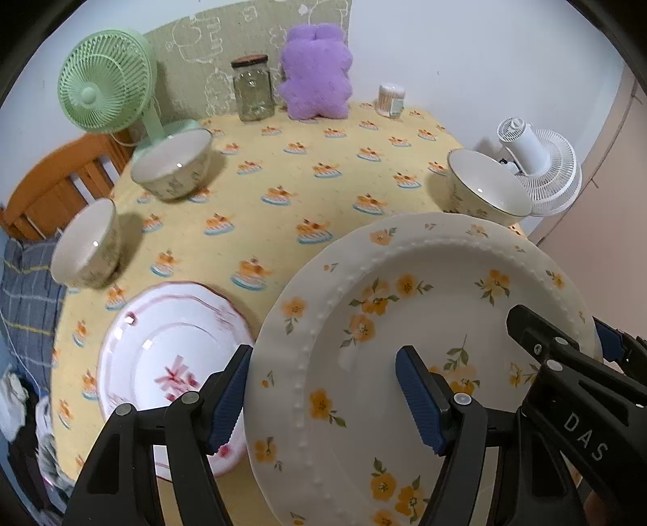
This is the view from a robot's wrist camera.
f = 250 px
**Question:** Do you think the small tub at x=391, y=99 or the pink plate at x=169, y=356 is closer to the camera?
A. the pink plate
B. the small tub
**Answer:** A.

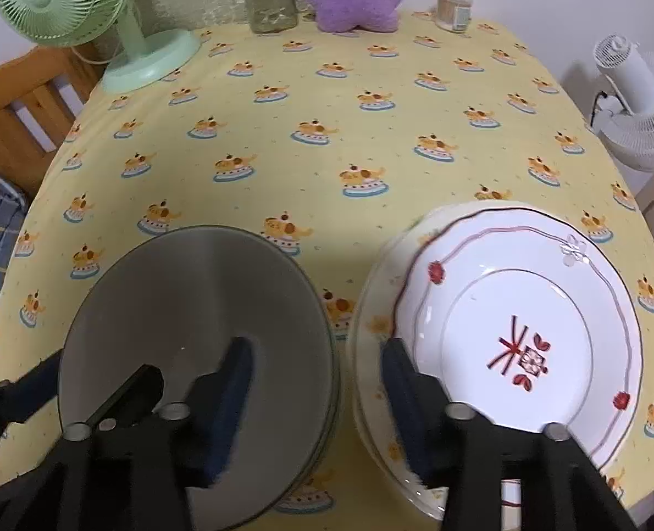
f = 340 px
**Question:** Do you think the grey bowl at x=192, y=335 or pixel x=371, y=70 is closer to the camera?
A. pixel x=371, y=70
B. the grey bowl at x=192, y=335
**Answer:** B.

